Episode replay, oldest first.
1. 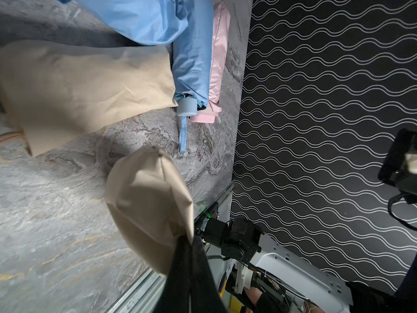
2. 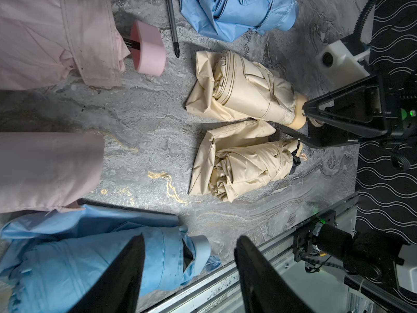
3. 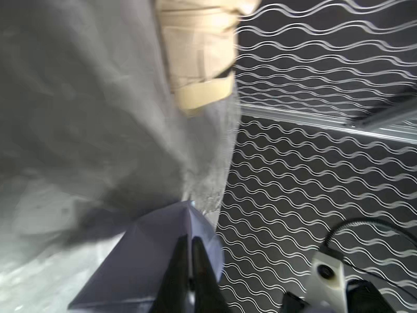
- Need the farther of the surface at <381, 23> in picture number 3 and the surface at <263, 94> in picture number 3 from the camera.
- the surface at <263, 94> in picture number 3
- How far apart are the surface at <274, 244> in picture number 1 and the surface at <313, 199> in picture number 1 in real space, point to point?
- 12.1 in
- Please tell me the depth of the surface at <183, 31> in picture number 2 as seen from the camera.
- 8.1 in
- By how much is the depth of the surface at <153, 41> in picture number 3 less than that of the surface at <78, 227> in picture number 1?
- 2.6 in
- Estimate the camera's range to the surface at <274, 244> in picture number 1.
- 17.7 in
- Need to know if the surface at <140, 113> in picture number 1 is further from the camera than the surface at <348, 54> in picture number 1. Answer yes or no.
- no
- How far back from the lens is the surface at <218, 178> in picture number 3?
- 19.5 in
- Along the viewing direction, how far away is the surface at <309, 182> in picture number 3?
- 27.0 in
